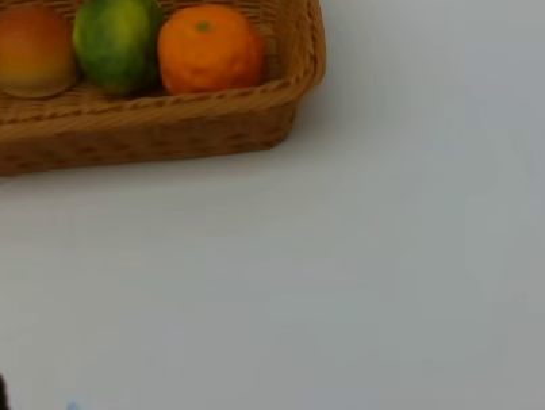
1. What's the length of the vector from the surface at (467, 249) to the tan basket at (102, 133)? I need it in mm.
About 231 millimetres.
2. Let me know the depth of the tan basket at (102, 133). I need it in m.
About 0.505 metres.
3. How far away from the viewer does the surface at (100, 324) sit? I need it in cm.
About 46.5 centimetres.
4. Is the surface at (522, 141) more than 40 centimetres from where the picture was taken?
Yes.
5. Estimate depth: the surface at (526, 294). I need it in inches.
About 17.6 inches.
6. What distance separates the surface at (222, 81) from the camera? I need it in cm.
About 52.8 centimetres.
